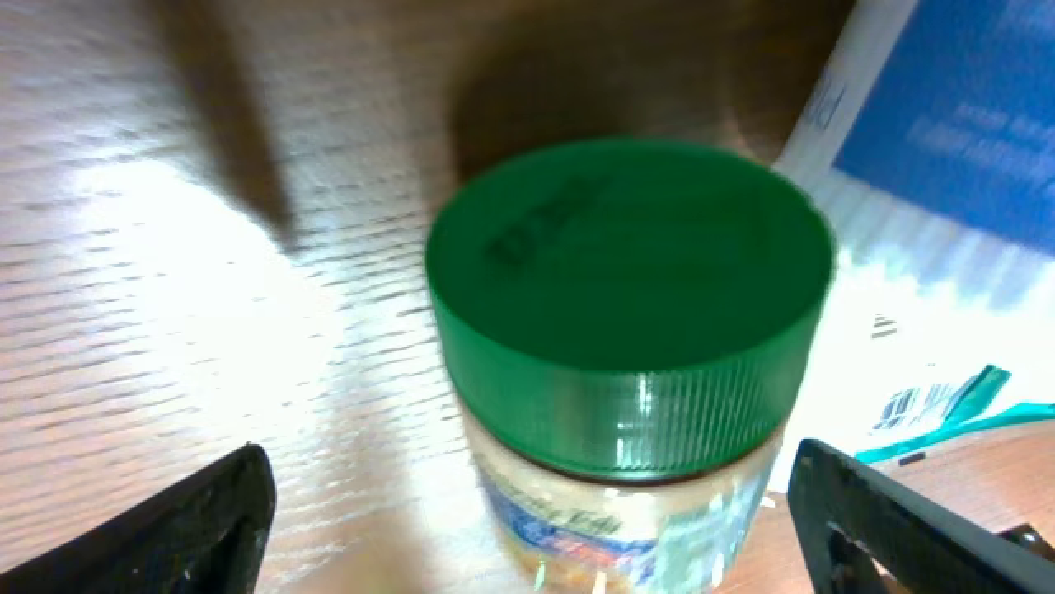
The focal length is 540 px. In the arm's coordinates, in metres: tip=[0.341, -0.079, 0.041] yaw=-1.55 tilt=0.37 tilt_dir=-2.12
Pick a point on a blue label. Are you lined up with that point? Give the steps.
Blue label: at (950, 141)
Spot straight below the gripper: (521, 491)
Offset right in the picture ≈ 0.076 m
Offset up in the picture ≈ 0.053 m
Picture right, in the arm's axes = (cos(yaw), sin(yaw)) = (cos(-1.55), sin(-1.55)) = (0.021, -1.000)
Picture up, in the arm's axes = (-sin(yaw), cos(yaw)) = (1.000, 0.021)
Move = offset right × picture right + offset up × picture up = 0.076 × (0.021, -1.000) + 0.053 × (1.000, 0.021) = (0.055, -0.075) m
New position = tip + move = (0.341, -0.079) + (0.055, -0.075) = (0.396, -0.154) m
Distance to move = √(0.055² + (-0.075)²) = 0.093 m
Lined up (within 0.02 m)? 0.093 ≥ 0.02, so no
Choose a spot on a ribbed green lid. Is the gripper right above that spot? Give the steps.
Ribbed green lid: at (632, 410)
Spot straight below the gripper: (521, 491)
Offset right in the picture ≈ 0.010 m
Offset up in the picture ≈ 0.034 m
Picture right, in the arm's axes = (cos(yaw), sin(yaw)) = (cos(-1.55), sin(-1.55)) = (0.021, -1.000)
Picture up, in the arm's axes = (-sin(yaw), cos(yaw)) = (1.000, 0.021)
Move = offset right × picture right + offset up × picture up = 0.010 × (0.021, -1.000) + 0.034 × (1.000, 0.021) = (0.034, -0.009) m
New position = tip + move = (0.341, -0.079) + (0.034, -0.009) = (0.375, -0.088) m
Distance to move = √(0.034² + (-0.009)²) = 0.035 m
Lined up (within 0.02 m)? 0.035 ≥ 0.02, so no
